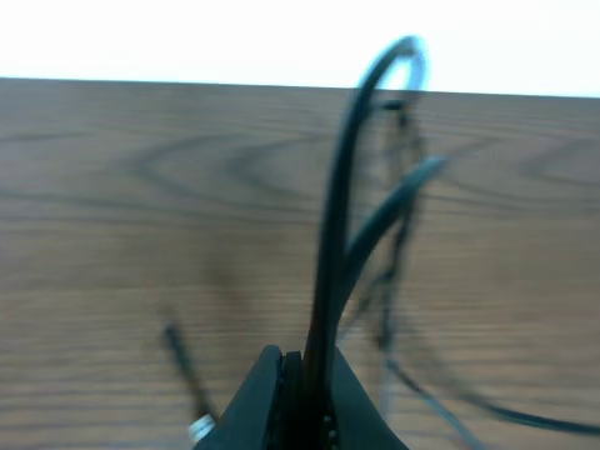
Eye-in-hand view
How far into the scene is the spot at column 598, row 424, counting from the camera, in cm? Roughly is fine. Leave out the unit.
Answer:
32
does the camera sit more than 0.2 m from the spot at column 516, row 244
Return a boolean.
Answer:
True
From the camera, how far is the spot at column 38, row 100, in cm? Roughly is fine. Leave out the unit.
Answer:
37
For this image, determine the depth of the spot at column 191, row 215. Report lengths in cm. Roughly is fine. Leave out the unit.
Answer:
35
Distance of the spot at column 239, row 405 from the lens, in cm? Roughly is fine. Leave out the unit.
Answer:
7
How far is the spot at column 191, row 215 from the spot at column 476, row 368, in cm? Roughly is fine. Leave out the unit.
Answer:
27
